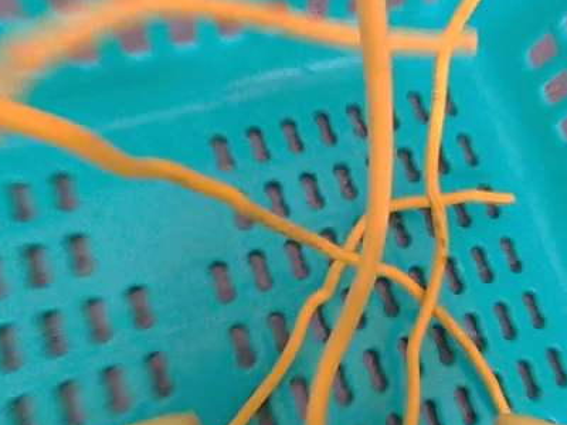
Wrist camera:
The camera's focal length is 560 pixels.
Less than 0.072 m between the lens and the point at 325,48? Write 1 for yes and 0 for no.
0
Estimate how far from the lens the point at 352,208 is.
around 0.138 m
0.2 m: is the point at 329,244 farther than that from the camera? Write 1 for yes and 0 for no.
0
